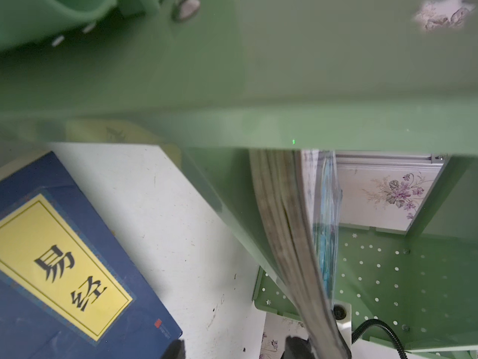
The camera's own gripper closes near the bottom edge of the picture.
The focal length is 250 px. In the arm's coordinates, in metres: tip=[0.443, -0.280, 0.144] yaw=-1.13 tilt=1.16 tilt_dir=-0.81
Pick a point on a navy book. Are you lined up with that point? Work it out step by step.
Navy book: pixel (32, 277)
Where the gripper would land, going straight down: (65, 295)
Offset right in the image ≈ -0.015 m
Offset up in the image ≈ 0.016 m
Image right, in the arm's axes = (cos(yaw), sin(yaw)) = (cos(-1.13), sin(-1.13)) = (0.427, -0.904)
Image up, in the arm's axes = (-sin(yaw), cos(yaw)) = (0.904, 0.427)
Move = offset right × image right + offset up × image up = -0.015 × (0.427, -0.904) + 0.016 × (0.904, 0.427) = (0.008, 0.020) m
Goal = tip + move = (0.443, -0.280) + (0.008, 0.020) = (0.451, -0.260) m
Distance to move = √(0.008² + 0.020²) = 0.022 m
Lined up (within 0.02 m)? 0.022 ≥ 0.02, so no
